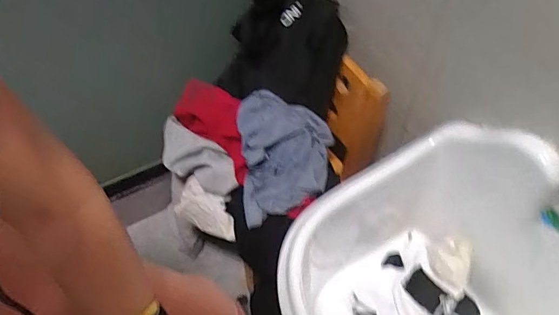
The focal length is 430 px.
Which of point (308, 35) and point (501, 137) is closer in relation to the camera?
point (501, 137)

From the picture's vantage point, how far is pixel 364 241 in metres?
0.768

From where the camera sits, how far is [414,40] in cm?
64.1

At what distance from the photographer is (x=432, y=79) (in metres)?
0.685

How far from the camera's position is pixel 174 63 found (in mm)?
883

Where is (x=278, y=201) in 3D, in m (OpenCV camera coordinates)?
(-0.002, 0.076, 0.731)

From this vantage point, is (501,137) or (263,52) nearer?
(501,137)

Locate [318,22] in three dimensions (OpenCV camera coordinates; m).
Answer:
(0.065, -0.224, 0.707)

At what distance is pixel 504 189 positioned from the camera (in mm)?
594

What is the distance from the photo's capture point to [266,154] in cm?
74.5

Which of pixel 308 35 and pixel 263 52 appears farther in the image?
pixel 263 52

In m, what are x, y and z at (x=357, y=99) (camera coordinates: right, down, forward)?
(0.133, -0.099, 0.730)

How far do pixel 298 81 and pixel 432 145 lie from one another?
297 millimetres

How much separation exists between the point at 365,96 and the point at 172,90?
1.430 ft

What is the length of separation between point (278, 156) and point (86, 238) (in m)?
0.431

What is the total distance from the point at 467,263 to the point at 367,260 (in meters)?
0.168

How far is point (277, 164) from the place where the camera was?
29.28 inches

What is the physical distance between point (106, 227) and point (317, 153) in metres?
0.468

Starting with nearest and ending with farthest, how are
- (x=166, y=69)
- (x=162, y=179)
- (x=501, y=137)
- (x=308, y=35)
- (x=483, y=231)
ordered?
(x=501, y=137) < (x=483, y=231) < (x=308, y=35) < (x=166, y=69) < (x=162, y=179)

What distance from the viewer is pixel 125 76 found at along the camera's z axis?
921 millimetres

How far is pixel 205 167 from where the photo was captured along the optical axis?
0.778 m

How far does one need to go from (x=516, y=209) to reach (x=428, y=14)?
29.8 cm

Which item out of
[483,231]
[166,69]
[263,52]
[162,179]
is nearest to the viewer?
[483,231]
